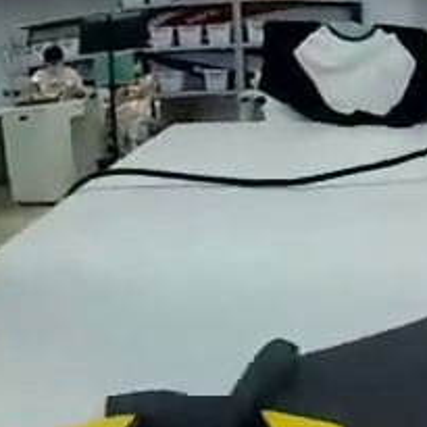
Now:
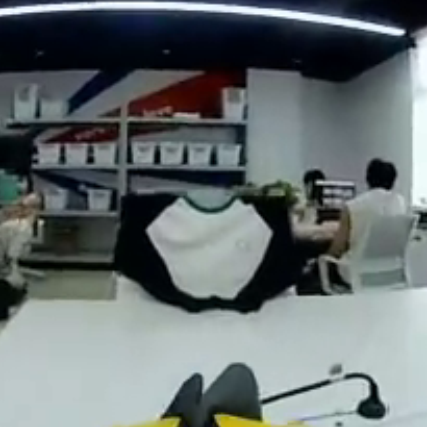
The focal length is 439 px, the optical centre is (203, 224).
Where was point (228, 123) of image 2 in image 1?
[342, 1]
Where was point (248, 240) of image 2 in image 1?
[393, 67]
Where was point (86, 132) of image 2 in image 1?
[198, 15]
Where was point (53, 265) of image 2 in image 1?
hidden
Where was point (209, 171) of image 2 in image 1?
hidden
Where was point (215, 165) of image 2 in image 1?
hidden
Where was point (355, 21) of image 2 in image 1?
out of view
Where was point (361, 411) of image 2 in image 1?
out of view
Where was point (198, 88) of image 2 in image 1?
out of view
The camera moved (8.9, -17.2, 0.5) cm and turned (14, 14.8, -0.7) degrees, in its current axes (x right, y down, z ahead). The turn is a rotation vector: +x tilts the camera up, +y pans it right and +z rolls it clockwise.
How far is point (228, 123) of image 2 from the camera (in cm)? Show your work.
Same point in image 1: (342, 1)
Lens distortion: too large to triangulate
Depth by eye ≈ 509.1 cm
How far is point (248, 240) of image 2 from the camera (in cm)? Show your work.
Same point in image 1: (393, 67)
Lens distortion: too large to triangulate
Depth by eye ≈ 113.0 cm
